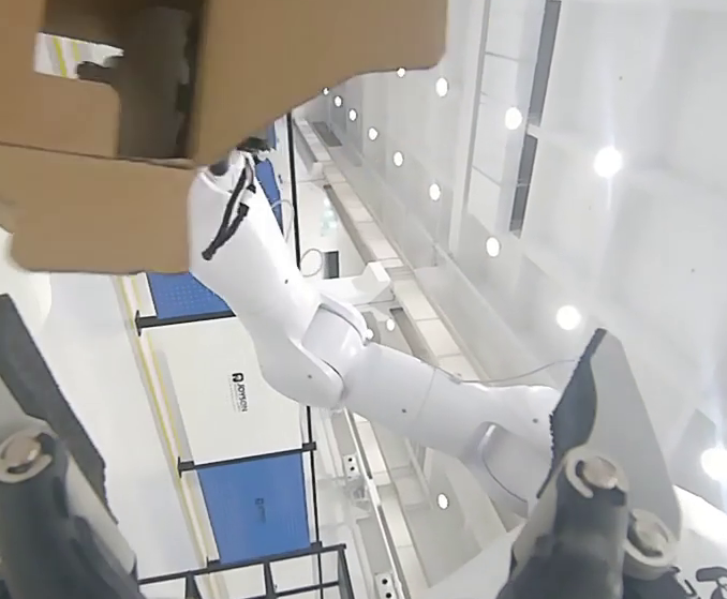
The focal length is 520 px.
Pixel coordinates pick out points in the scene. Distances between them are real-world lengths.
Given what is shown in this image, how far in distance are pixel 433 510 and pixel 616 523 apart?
623.5 centimetres

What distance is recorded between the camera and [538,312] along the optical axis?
212.87 inches

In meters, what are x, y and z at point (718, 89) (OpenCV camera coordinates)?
(2.462, -1.455, 3.656)

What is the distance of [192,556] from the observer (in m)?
3.69

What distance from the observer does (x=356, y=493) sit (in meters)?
5.87

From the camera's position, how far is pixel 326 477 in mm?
5876

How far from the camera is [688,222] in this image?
3994 millimetres

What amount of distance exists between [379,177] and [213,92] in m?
7.58

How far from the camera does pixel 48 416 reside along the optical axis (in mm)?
81

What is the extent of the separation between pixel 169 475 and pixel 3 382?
12.980 ft

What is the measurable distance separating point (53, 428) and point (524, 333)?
5.82 meters

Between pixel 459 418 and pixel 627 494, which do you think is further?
pixel 459 418

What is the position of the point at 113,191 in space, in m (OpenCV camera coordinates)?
(-0.060, -0.026, 0.118)

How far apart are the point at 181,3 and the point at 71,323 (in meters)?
2.52

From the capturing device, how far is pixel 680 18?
12.390ft

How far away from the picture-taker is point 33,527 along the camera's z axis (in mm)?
61

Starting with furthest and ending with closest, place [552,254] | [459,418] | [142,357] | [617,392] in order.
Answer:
[552,254]
[142,357]
[459,418]
[617,392]

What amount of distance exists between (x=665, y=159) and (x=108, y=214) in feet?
15.53

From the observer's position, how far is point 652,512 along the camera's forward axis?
0.273 ft

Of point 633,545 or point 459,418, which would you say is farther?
point 459,418

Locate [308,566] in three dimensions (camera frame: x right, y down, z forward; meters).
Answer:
(-0.367, 1.790, 3.359)

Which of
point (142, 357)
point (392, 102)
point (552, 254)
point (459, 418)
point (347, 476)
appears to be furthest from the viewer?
point (392, 102)
